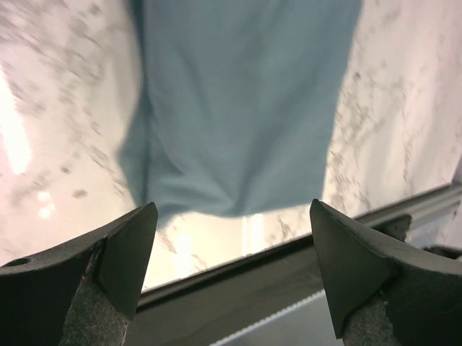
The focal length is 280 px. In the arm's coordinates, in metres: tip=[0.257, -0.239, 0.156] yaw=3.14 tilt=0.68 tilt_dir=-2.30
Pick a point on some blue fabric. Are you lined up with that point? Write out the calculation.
Blue fabric: at (228, 140)
Spot straight below the gripper: (160, 142)
Offset right in the picture ≈ 0.063 m
Offset up in the picture ≈ -0.002 m
Picture right, in the arm's axes = (cos(yaw), sin(yaw)) = (cos(3.14), sin(3.14)) = (-1.000, 0.002)
Picture up, in the arm's axes = (-sin(yaw), cos(yaw)) = (-0.002, -1.000)
Move = offset right × picture right + offset up × picture up = 0.063 × (-1.000, 0.002) + (-0.002) × (-0.002, -1.000) = (-0.063, 0.002) m
Target = tip + move = (0.257, -0.239) + (-0.063, 0.002) = (0.194, -0.237) m
Distance to move = √((-0.063)² + 0.002²) = 0.063 m
Lined up (within 0.02 m)? 0.063 ≥ 0.02, so no
